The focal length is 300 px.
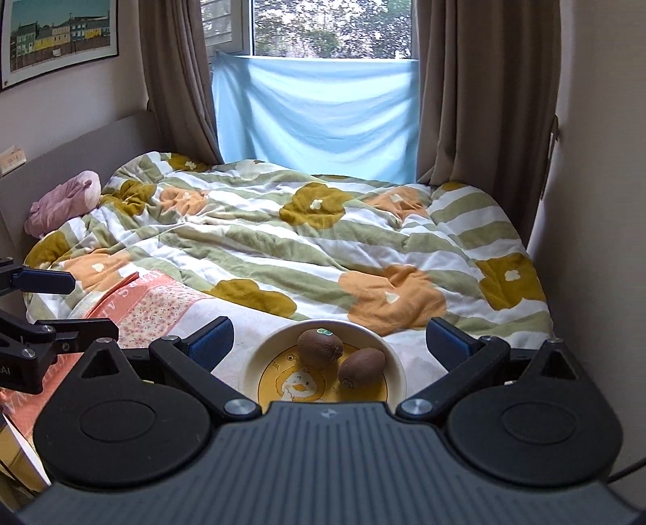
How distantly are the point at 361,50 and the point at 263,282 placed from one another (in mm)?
1199

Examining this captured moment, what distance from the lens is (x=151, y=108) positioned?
1474 mm

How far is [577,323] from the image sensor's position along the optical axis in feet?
2.314

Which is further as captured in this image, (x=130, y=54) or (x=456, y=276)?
(x=130, y=54)

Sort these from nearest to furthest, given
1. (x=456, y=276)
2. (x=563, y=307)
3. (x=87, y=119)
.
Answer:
(x=456, y=276), (x=563, y=307), (x=87, y=119)

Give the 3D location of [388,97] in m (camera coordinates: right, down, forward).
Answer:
(0.300, -0.733, 1.314)

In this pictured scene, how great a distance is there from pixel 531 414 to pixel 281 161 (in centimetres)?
170.7

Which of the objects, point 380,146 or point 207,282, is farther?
point 380,146

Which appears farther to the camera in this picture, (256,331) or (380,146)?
(380,146)

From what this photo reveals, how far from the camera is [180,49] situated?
1.213m

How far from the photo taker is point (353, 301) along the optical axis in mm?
725

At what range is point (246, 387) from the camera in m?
0.327

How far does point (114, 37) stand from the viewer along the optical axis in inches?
40.81

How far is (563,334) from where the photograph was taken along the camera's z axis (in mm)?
778

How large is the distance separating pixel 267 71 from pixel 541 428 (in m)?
1.707

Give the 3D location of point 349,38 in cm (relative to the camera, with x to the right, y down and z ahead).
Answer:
(11.0, -103.4, 122.5)

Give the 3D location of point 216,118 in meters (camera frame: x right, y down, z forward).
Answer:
(-0.647, -0.763, 1.572)

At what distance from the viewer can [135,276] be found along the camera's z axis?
533 millimetres

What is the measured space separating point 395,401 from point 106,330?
0.998 ft

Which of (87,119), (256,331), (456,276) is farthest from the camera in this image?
(87,119)

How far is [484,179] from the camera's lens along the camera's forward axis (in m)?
1.117

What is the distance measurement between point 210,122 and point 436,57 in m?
1.229

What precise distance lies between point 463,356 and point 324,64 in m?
1.541
